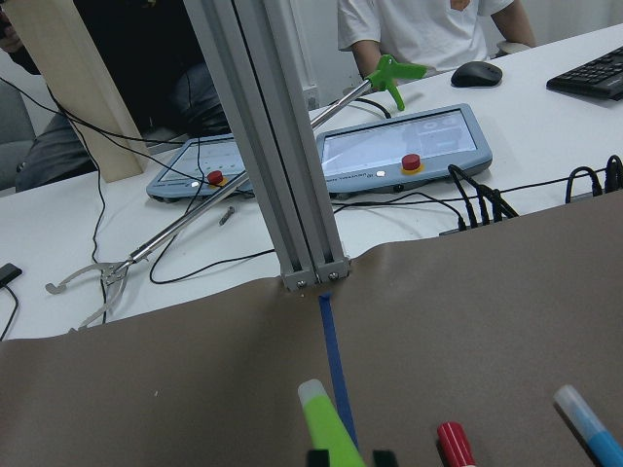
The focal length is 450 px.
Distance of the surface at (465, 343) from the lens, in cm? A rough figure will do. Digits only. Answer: 35
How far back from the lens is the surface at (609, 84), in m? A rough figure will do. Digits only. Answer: 0.80
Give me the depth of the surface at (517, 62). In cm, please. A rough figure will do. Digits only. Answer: 105
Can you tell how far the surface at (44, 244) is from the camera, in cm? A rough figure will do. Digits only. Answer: 86
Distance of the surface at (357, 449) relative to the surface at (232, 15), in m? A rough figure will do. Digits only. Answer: 0.31
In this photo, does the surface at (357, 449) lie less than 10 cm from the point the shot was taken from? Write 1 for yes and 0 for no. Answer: 0
